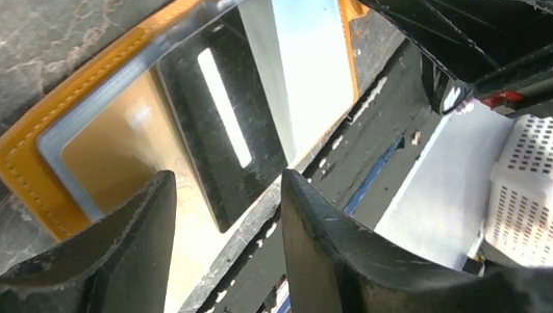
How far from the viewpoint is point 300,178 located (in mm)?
137

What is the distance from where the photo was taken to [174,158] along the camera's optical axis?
0.150 metres

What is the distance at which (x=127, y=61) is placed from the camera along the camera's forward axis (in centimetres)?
12.7

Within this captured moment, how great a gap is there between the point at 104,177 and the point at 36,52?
0.133 ft

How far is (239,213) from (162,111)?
67mm

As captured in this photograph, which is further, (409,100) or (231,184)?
(409,100)

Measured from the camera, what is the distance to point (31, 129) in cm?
11.2

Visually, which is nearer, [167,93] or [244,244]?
[167,93]

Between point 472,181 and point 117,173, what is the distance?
1.821ft

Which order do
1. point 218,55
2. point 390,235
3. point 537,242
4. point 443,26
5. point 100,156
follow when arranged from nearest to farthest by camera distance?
point 100,156, point 218,55, point 443,26, point 390,235, point 537,242

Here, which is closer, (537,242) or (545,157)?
(545,157)

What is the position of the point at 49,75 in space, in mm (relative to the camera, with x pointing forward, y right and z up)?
(114, -61, 22)

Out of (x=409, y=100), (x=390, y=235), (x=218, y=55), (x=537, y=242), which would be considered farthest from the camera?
(x=537, y=242)

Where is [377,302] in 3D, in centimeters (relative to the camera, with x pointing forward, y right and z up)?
(5.4, 1.1, -1.7)

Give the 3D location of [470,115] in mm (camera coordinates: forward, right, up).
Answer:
(489, 200, 43)

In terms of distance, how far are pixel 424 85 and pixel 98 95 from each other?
283 millimetres

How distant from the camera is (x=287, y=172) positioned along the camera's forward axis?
0.492 feet

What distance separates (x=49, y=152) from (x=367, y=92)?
0.684ft

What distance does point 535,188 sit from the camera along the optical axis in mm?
638

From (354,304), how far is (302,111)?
0.145m

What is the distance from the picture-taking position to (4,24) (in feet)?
0.332

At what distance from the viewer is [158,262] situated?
0.114m

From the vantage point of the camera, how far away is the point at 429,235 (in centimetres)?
50.5
